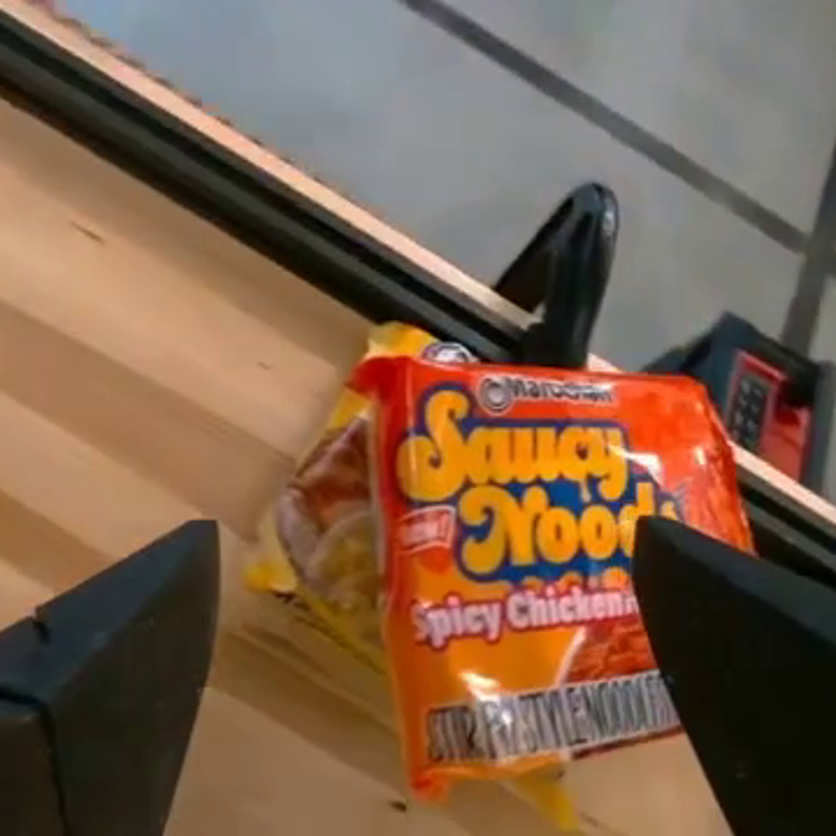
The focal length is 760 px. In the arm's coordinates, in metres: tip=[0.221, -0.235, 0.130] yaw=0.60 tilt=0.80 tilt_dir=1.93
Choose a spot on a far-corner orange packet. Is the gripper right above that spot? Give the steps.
Far-corner orange packet: pixel (551, 570)
Spot straight below the gripper: (288, 658)
Gap right in the image: about 0.061 m
Gap up in the image: about 0.018 m
Image right, in the arm's axes = (cos(yaw), sin(yaw)) = (cos(0.60), sin(0.60)) = (0.825, 0.565)
Image up, in the arm's axes = (-sin(yaw), cos(yaw)) = (-0.565, 0.825)
Move = gap right * image right + gap up * image up = 0.061 * (0.825, 0.565) + 0.018 * (-0.565, 0.825) = (0.040, 0.049) m
Target = tip + move = (0.221, -0.235) + (0.040, 0.049) = (0.261, -0.186) m
Distance to move = sqrt(0.040^2 + 0.049^2) = 0.063 m
Lined up (within 0.02 m)? 0.063 >= 0.02, so no
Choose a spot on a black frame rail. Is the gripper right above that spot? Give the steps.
Black frame rail: pixel (303, 233)
Spot straight below the gripper: (288, 658)
Gap right in the image: about -0.004 m
Gap up in the image: about 0.150 m
Image right, in the arm's axes = (cos(yaw), sin(yaw)) = (cos(0.60), sin(0.60)) = (0.825, 0.565)
Image up, in the arm's axes = (-sin(yaw), cos(yaw)) = (-0.565, 0.825)
Move = gap right * image right + gap up * image up = -0.004 * (0.825, 0.565) + 0.150 * (-0.565, 0.825) = (-0.088, 0.121) m
Target = tip + move = (0.221, -0.235) + (-0.088, 0.121) = (0.133, -0.114) m
Distance to move = sqrt((-0.088)^2 + 0.121^2) = 0.150 m
Lined up (within 0.02 m)? 0.150 >= 0.02, so no
